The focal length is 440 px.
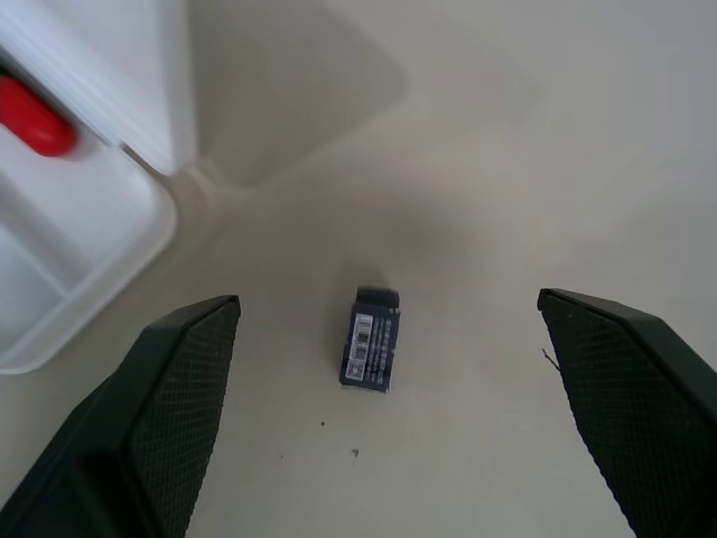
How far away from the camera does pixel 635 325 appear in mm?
72

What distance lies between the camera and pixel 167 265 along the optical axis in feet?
0.51

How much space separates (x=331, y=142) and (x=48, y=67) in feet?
0.37

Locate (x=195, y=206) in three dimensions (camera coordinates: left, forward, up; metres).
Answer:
(0.058, 0.162, 0.023)

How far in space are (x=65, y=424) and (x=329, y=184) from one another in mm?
121

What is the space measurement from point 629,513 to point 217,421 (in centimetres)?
7.4

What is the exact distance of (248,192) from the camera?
0.16 m

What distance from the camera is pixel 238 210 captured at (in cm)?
16.1

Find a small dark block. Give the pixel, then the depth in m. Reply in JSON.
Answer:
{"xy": [372, 337], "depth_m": 0.142}

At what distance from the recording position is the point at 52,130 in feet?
0.53

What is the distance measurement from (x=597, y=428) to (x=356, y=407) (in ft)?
0.25

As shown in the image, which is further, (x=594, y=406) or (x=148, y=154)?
(x=148, y=154)

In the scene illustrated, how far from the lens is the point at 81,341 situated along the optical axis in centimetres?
15.1

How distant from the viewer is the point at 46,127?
0.530 feet

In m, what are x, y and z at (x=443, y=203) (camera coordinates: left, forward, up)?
(-0.032, 0.157, 0.024)

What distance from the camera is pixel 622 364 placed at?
0.236 ft

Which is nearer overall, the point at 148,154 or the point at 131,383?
the point at 131,383
